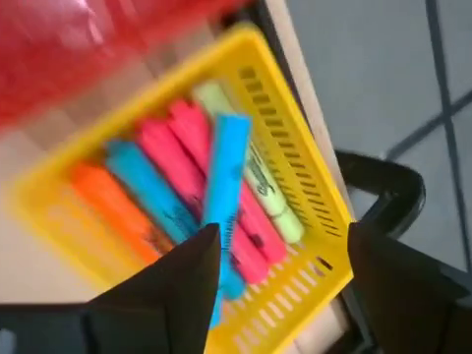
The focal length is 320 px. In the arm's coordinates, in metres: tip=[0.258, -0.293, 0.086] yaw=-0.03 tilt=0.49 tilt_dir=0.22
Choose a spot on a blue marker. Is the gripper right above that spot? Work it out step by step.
Blue marker: at (226, 193)
Spot straight below the gripper: (221, 191)
Offset right in the picture: about 0.002 m
Offset up in the picture: about -0.001 m
Picture right, in the arm's axes = (cos(yaw), sin(yaw)) = (cos(-0.03), sin(-0.03)) = (1.000, -0.030)
Picture up, in the arm's axes = (-sin(yaw), cos(yaw)) = (0.030, 1.000)
Move = offset right * picture right + offset up * picture up = 0.002 * (1.000, -0.030) + (-0.001) * (0.030, 1.000) = (0.002, -0.001) m
Goal = tip + move = (0.258, -0.293) + (0.002, -0.001) = (0.260, -0.294) m
Length of the move = sqrt(0.002^2 + (-0.001)^2) = 0.002 m
Lined up (within 0.02 m)? 0.002 < 0.02, so yes
